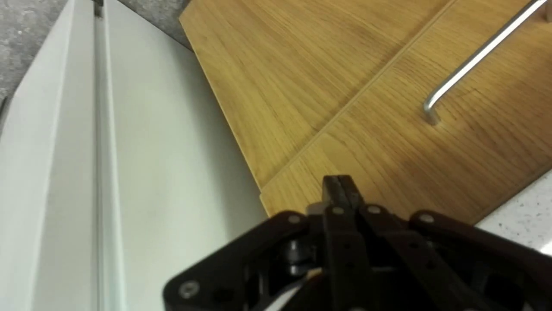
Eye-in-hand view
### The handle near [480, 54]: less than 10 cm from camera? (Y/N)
N

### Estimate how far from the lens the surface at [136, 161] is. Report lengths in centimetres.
34.9

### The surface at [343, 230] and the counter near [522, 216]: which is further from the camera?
counter near [522, 216]

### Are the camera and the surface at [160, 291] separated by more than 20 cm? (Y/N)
Y

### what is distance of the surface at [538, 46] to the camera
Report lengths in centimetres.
22.6

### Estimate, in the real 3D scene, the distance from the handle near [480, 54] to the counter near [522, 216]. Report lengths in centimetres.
11.4

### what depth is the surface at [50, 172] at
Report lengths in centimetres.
26.0

